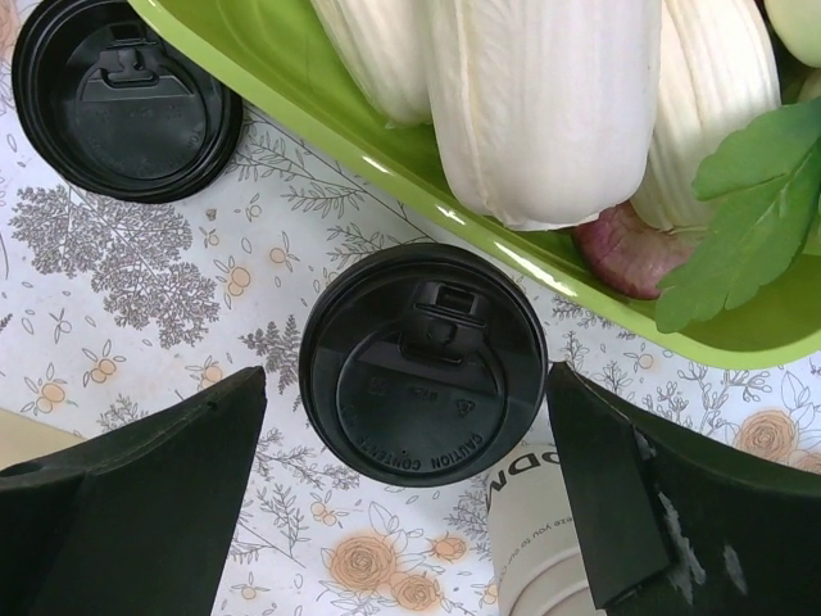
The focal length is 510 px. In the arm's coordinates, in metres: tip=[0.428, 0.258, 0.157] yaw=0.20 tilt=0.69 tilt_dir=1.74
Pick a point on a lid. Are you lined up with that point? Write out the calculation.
Lid: at (423, 358)
Where the gripper would land if lowered straight down: (405, 358)
Offset right in the image ≈ 0.007 m
Offset up in the image ≈ 0.000 m
Image right, in the arm's axes = (cos(yaw), sin(yaw)) = (cos(0.20), sin(0.20)) = (0.980, 0.199)
Image up, in the arm's axes = (-sin(yaw), cos(yaw)) = (-0.199, 0.980)
Move = offset right × image right + offset up × image up = 0.007 × (0.980, 0.199) + 0.000 × (-0.199, 0.980) = (0.007, 0.001) m
Target = tip + move = (0.428, 0.258) + (0.007, 0.001) = (0.435, 0.259) m
Length of the move = √(0.007² + 0.001²) = 0.007 m
Lined up (within 0.02 m)? 0.007 < 0.02, so yes
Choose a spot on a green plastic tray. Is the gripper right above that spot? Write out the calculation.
Green plastic tray: at (266, 48)
Where the gripper would land if lowered straight down: (405, 358)
Offset right in the image ≈ -0.067 m
Offset up in the image ≈ 0.131 m
Image right, in the arm's axes = (cos(yaw), sin(yaw)) = (cos(0.20), sin(0.20)) = (0.980, 0.199)
Image up, in the arm's axes = (-sin(yaw), cos(yaw)) = (-0.199, 0.980)
Move = offset right × image right + offset up × image up = -0.067 × (0.980, 0.199) + 0.131 × (-0.199, 0.980) = (-0.092, 0.115) m
Target = tip + move = (0.428, 0.258) + (-0.092, 0.115) = (0.336, 0.373) m
Length of the move = √((-0.092)² + 0.115²) = 0.147 m
Lined up (within 0.02 m)? 0.147 ≥ 0.02, so no
